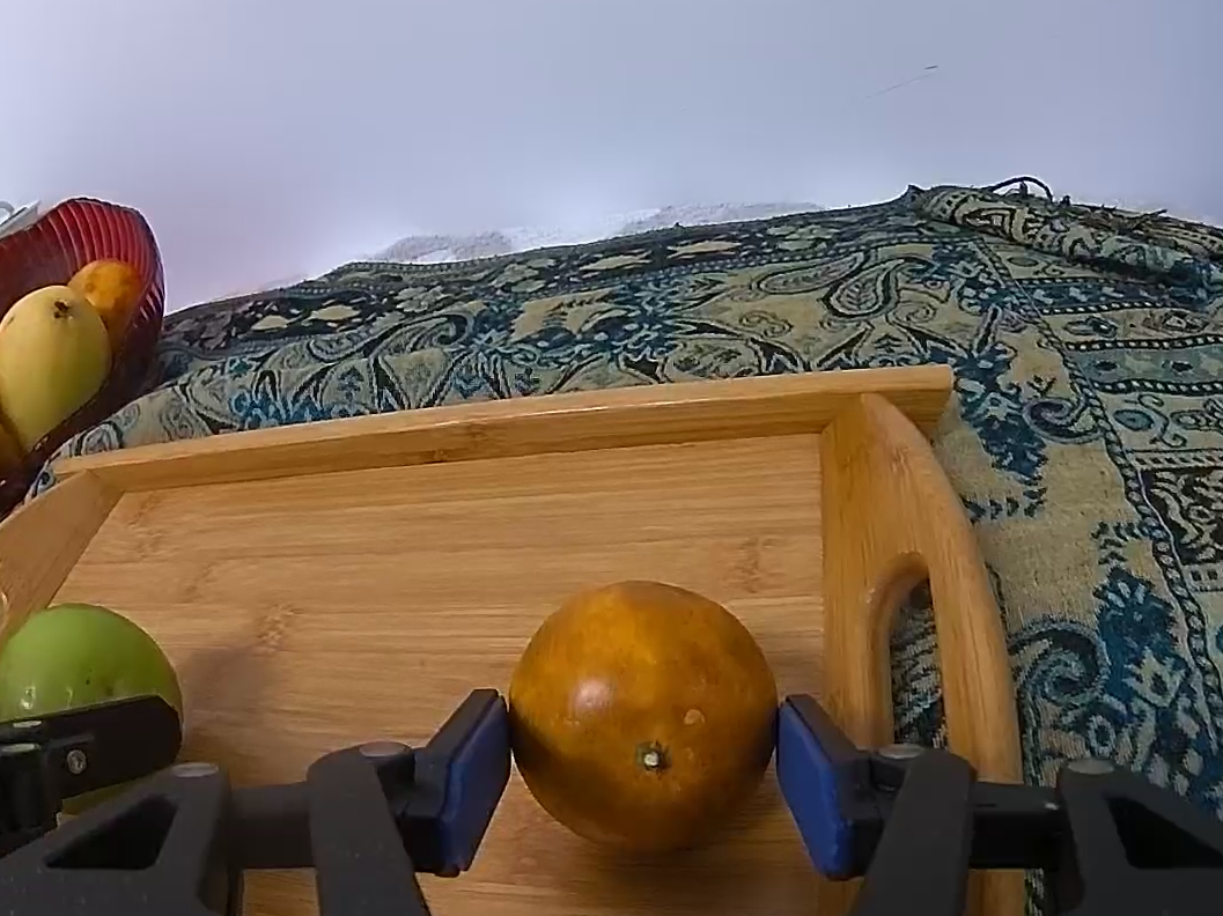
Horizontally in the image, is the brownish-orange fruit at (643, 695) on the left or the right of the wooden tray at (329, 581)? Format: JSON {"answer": "right"}
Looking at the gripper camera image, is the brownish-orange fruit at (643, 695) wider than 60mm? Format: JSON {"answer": false}
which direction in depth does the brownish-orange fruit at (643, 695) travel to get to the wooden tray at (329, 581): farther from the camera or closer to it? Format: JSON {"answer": "farther"}
